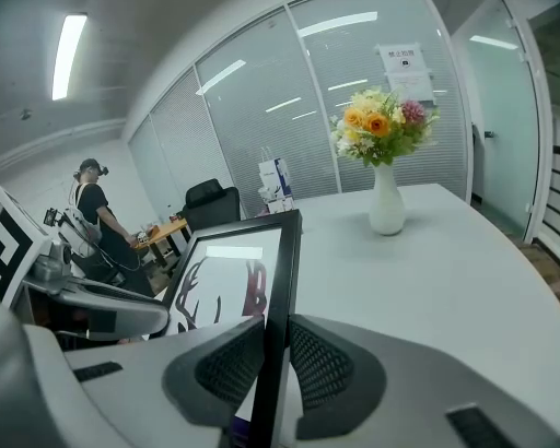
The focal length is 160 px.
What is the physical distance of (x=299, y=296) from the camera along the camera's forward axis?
0.31 meters

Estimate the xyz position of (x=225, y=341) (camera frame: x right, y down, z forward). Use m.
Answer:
(-0.027, 0.057, 0.067)

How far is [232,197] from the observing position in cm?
133.9

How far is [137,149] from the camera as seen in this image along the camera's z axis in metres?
2.42

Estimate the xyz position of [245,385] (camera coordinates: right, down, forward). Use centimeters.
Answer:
(-2.1, 9.9, 7.3)

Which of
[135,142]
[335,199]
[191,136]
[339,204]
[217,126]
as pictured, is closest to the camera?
[339,204]

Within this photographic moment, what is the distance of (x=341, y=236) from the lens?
0.48 m

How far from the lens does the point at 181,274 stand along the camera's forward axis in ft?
0.53

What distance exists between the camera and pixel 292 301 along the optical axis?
0.12 meters

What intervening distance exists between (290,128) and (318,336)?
5.120 feet

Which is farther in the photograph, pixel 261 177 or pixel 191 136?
pixel 191 136

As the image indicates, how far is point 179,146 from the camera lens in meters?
1.98

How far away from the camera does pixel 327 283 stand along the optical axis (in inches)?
12.76

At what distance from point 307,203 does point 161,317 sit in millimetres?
870

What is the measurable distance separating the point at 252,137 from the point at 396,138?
149.9 cm

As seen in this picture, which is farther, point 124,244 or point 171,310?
point 124,244

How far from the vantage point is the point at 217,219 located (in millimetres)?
1342

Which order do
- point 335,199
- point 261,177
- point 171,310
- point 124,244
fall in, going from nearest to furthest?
point 171,310, point 335,199, point 261,177, point 124,244

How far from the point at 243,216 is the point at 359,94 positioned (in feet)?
6.08

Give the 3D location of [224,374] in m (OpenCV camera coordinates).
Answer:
(-0.027, 0.074, 0.060)

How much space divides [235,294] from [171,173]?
9.324 ft

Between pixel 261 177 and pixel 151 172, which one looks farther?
pixel 151 172

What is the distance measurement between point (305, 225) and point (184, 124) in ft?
7.18
